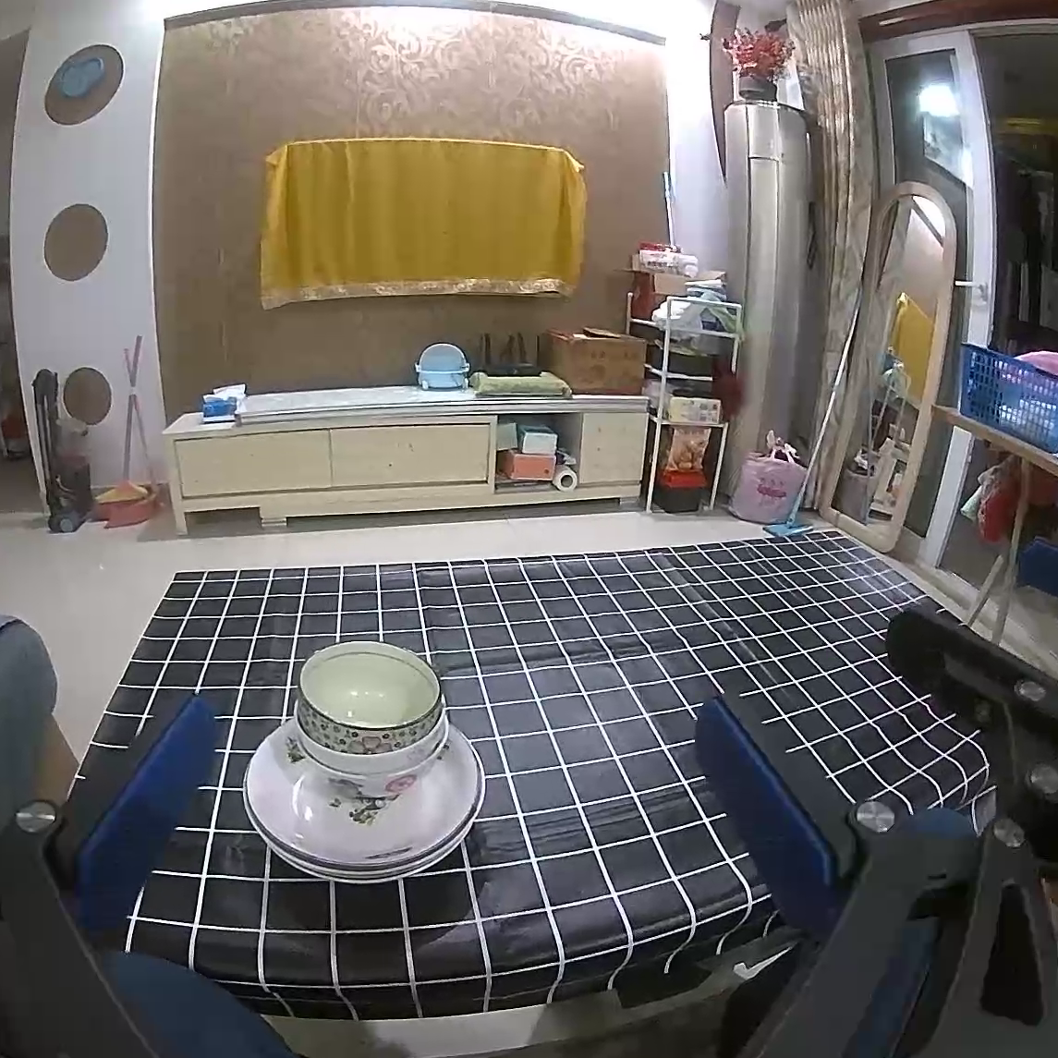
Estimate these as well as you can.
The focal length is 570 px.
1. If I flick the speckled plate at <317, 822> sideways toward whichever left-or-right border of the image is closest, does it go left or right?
Left.
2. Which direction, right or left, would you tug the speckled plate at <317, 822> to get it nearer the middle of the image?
Right.
